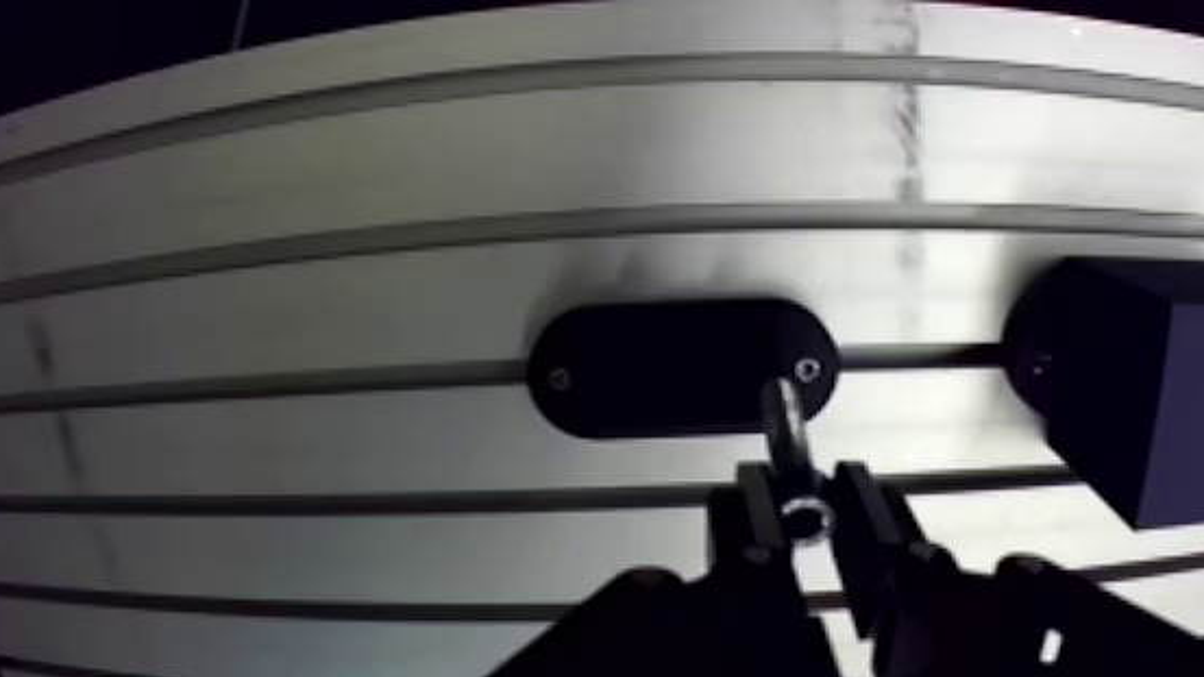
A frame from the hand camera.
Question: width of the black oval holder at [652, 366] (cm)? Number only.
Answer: 4.5

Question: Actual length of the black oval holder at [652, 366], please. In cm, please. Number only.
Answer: 10.6

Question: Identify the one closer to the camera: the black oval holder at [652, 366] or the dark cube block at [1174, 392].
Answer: dark cube block

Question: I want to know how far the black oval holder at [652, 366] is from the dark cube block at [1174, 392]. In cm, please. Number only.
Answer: 16.6

